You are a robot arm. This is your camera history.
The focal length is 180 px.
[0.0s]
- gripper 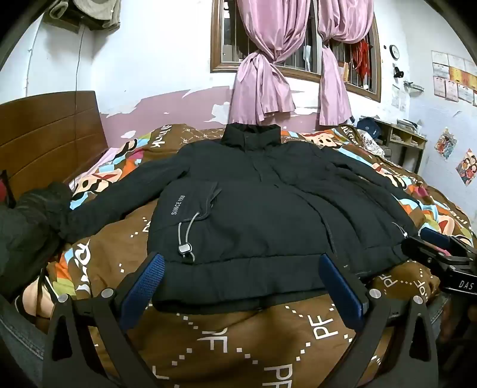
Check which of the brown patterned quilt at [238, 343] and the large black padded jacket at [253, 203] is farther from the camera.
large black padded jacket

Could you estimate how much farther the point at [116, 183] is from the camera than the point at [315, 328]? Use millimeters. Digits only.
324

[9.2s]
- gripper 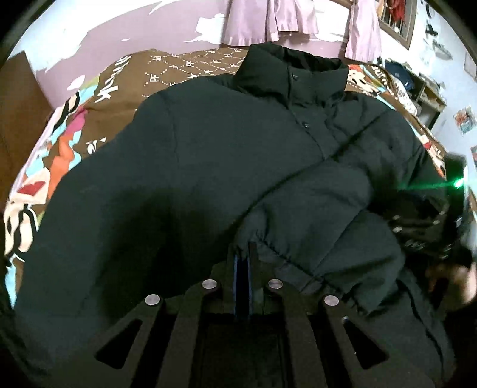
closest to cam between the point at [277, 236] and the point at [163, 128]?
point at [277, 236]

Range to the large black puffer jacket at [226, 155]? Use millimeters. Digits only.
171

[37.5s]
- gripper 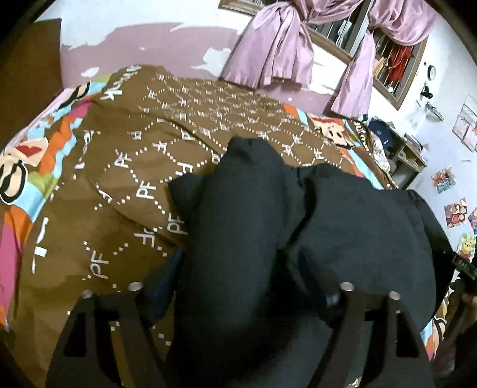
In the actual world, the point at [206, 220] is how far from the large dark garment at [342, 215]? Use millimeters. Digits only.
126

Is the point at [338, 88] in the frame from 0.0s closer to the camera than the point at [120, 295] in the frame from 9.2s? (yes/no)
No

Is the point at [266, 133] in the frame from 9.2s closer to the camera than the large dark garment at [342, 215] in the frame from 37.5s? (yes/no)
No

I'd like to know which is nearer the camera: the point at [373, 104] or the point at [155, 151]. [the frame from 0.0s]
point at [155, 151]

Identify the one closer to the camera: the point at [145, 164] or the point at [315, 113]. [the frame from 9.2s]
point at [145, 164]

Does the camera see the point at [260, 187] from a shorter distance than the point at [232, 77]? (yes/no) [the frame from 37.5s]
Yes

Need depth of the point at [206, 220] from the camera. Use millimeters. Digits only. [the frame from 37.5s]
122

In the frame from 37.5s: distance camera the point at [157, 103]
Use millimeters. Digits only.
456

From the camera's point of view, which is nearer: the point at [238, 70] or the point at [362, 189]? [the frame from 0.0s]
point at [362, 189]

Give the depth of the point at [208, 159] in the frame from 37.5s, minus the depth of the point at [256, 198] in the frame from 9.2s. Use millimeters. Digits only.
143

